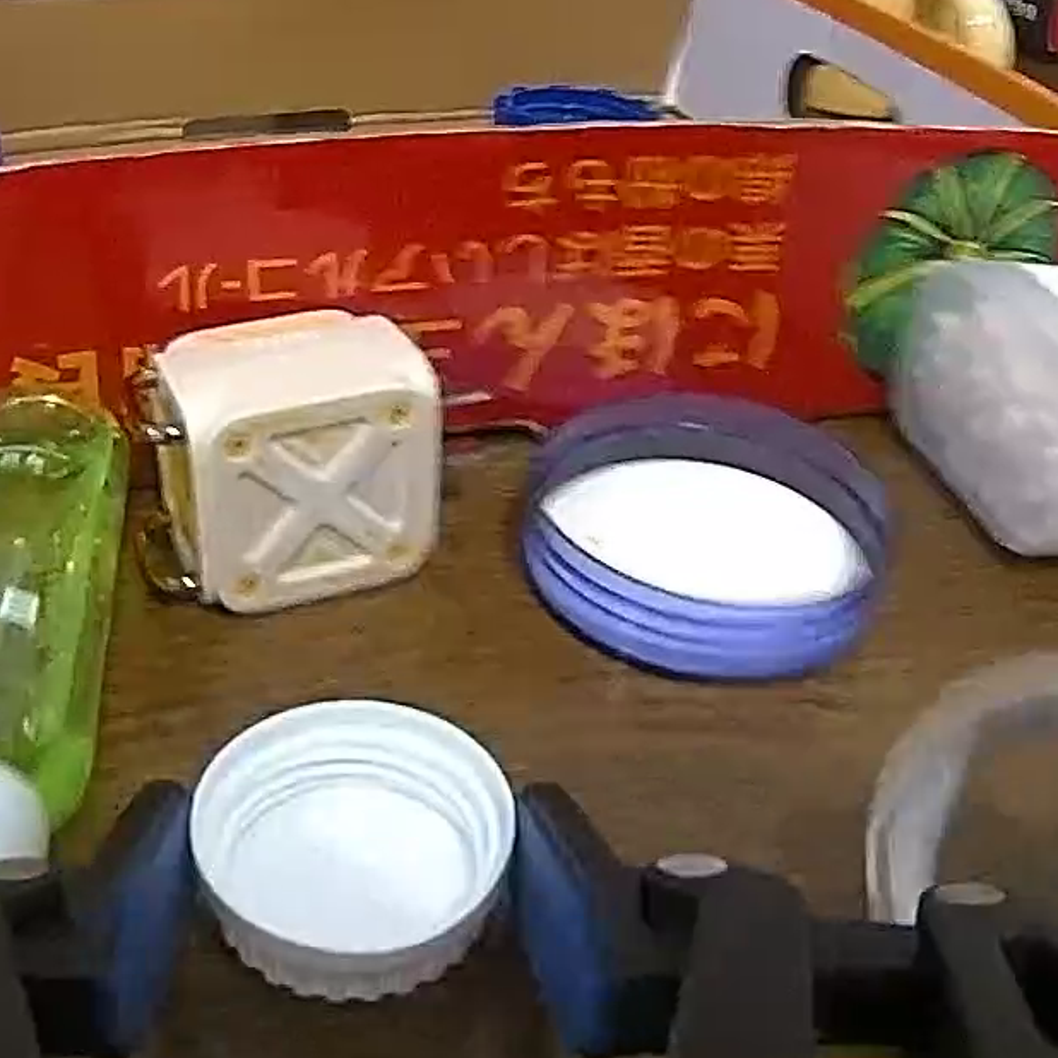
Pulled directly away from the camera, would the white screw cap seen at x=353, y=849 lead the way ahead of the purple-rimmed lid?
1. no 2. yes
1.
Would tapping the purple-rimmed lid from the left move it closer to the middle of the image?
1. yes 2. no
2.
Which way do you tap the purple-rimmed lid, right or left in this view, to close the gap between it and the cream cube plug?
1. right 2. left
2.
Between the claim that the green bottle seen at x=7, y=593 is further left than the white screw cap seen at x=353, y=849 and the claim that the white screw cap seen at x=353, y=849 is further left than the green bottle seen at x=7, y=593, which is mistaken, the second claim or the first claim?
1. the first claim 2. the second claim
2.
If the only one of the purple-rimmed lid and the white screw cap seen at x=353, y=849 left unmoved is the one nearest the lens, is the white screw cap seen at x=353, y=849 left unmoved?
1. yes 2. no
1.
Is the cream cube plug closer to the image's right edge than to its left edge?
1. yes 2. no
2.
